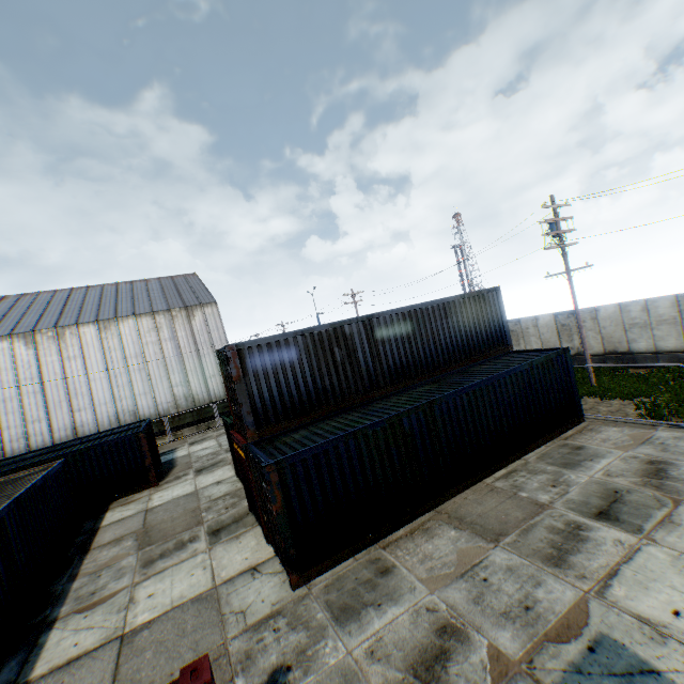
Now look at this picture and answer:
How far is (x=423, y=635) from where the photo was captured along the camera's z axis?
6.10 metres

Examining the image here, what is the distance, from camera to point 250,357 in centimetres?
1048

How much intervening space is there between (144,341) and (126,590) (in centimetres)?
2527

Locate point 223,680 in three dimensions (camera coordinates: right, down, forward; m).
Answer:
(-2.12, 6.08, 6.14)

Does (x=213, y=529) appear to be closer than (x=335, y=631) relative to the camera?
No

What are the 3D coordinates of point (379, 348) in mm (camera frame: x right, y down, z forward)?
(1391, 255, 12539)

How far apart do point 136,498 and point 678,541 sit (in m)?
19.7

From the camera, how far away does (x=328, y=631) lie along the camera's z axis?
6.65 m

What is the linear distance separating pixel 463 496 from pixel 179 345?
1136 inches

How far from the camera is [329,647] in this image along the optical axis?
20.7 feet

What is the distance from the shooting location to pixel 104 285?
1542 inches

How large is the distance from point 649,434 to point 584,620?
8.37 meters

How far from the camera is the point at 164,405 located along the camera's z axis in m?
29.8

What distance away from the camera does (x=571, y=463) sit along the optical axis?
417 inches

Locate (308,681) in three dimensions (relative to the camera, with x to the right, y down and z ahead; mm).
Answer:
(-568, 5721, 5766)

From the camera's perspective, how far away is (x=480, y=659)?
17.9ft

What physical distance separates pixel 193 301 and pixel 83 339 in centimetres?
955

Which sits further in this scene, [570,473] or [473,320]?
[473,320]

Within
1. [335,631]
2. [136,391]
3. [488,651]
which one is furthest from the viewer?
[136,391]

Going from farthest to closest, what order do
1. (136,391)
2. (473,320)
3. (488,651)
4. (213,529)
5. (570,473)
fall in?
(136,391) > (473,320) > (213,529) > (570,473) > (488,651)

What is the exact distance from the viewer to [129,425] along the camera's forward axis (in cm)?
2159

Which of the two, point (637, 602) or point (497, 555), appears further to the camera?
point (497, 555)

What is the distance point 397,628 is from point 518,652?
205 cm
